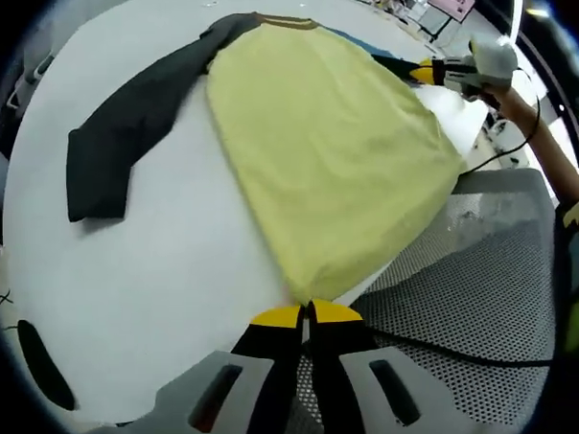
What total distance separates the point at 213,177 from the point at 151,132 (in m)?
0.073

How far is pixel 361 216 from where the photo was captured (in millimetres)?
158

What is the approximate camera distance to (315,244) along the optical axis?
14.2 cm

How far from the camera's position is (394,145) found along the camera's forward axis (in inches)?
7.82

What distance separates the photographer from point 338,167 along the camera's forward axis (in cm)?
16.7

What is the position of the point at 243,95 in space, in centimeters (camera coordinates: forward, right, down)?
(16.3, -4.4, -11.3)

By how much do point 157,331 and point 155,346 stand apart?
0.012 m

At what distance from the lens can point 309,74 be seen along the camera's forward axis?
198 millimetres

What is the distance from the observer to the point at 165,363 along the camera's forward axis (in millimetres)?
91

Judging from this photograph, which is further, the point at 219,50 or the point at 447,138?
the point at 447,138

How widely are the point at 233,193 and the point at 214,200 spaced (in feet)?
0.048

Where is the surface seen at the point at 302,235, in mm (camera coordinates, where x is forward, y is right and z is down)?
(142, 9, 13)

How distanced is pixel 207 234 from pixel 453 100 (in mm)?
733

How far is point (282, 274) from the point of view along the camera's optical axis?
0.132 metres

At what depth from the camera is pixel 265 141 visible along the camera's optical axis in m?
0.156

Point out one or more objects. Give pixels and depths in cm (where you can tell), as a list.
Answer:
- black cable [448, 351]
- grey mesh chair [474, 270]
- yellow shirt [325, 146]: 17.0 cm
- white round table [157, 261]: 11.1 cm

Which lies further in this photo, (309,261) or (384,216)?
(384,216)

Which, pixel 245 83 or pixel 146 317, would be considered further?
pixel 245 83
